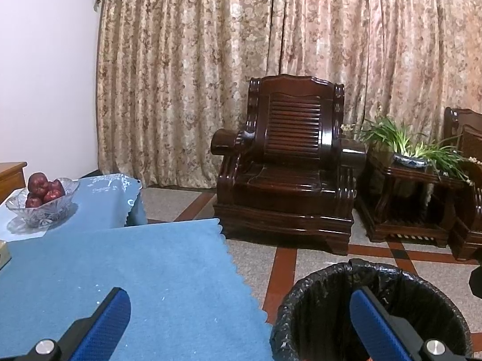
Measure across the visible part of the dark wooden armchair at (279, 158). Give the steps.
Physical size: about 83.7 cm
Edge pixels: (210, 148), (359, 170)
Apparent size = sqrt((359 - 210)^2 + (170 - 148)^2) = 151 px
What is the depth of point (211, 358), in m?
0.35
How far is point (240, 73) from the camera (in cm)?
196.9
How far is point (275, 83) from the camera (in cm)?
185.1
